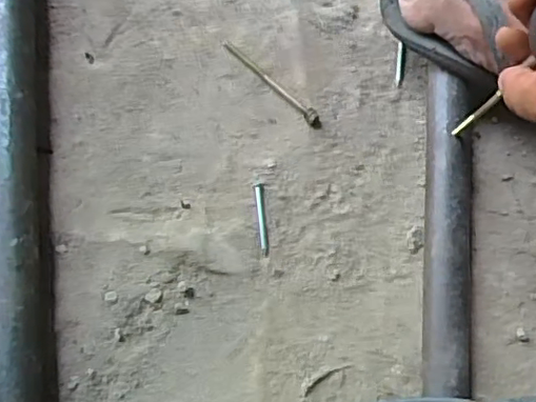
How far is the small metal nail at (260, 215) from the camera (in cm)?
44.2
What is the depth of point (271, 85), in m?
0.459
